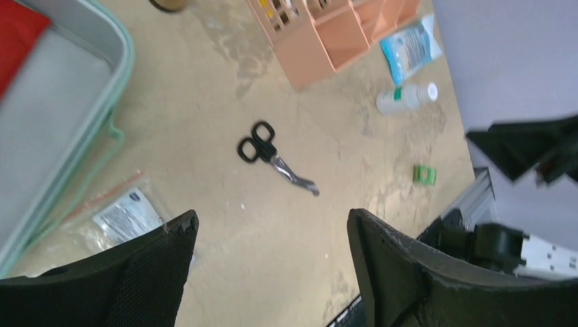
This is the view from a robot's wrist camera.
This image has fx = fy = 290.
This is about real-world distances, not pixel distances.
Point [426, 254] is how far from point [270, 248]? A rough figure will do. Reply in plain English.

About 13 inches apart.

What's the extra depth of point [287, 174] beyond point [426, 254]? A rough figure will do. Reply in plain English.

Looks like 13 inches.

Verify: point [510, 213] has smaller depth from the camera than point [270, 248]. (Y/N)

N

Measure how far point [364, 153] and point [285, 106] are from each other. A rough figure will do. Reply in plain English.

Close to 7 inches.

What depth does the camera see point [555, 148] at? A rough figure will do. Reply in plain English.

Roughly 11 inches from the viewpoint.

how far away is point [285, 106] from the camera in this shot
A rough figure will do. Reply in plain English.

Looks like 17 inches.

